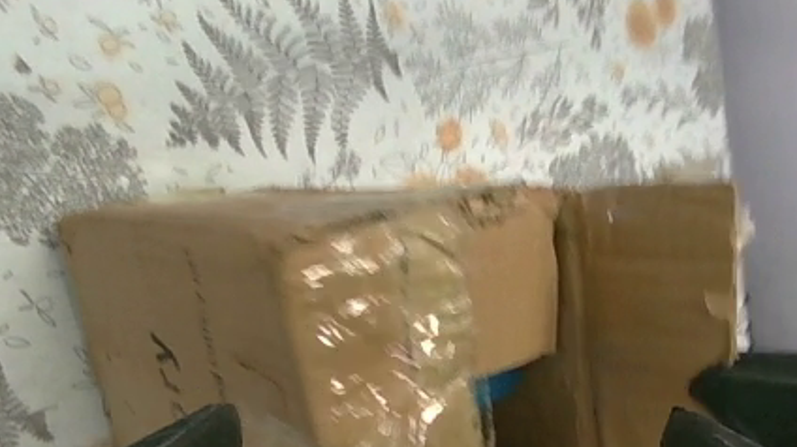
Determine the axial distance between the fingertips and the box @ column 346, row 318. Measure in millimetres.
The box @ column 346, row 318 is 38 mm ahead.
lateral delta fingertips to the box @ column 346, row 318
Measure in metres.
For the box @ column 346, row 318: 0.026 m to the left.
